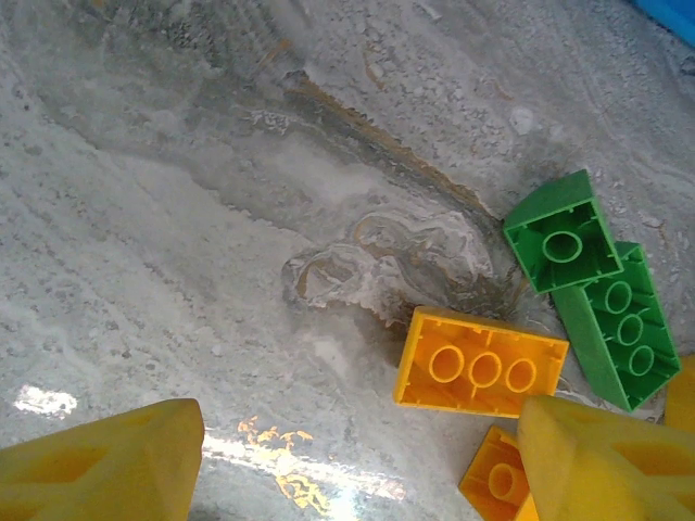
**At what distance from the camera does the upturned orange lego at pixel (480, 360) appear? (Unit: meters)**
0.154 meters.

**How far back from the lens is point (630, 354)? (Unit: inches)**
About 6.7 inches.

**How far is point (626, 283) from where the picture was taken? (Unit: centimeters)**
Maybe 16.4 centimeters.

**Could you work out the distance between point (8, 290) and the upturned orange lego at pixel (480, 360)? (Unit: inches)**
roughly 6.0 inches

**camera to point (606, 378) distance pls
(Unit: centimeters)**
The camera is 17.3 centimeters from point (606, 378).

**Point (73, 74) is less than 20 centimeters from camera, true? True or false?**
True.

